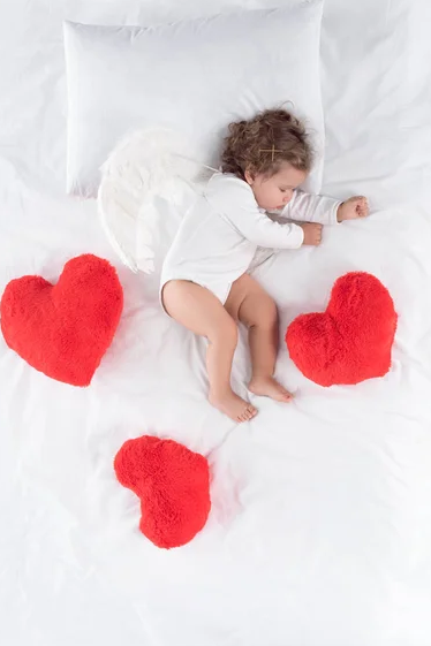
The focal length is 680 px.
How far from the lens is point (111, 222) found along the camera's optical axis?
140 cm

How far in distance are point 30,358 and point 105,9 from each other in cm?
77

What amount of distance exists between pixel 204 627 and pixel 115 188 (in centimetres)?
87

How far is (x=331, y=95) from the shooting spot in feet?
4.58

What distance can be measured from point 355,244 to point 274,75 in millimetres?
360

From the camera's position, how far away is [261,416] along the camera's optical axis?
1324mm

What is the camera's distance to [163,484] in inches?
49.5

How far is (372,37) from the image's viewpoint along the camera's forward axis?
139 centimetres

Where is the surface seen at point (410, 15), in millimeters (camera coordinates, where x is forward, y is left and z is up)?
(1372, -390, 614)

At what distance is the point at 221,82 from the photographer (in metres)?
1.32

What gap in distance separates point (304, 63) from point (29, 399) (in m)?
0.86

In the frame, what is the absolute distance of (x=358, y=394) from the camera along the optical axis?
4.22ft

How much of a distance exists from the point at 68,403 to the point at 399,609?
0.74 metres

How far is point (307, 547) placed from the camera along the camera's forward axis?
49.7 inches

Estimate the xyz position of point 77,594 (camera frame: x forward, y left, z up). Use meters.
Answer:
(1.33, 0.27, -0.53)

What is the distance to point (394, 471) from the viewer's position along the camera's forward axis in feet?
4.12

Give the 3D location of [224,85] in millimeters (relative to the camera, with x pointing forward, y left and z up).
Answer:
(1322, -17, 457)

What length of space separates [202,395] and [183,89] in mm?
597
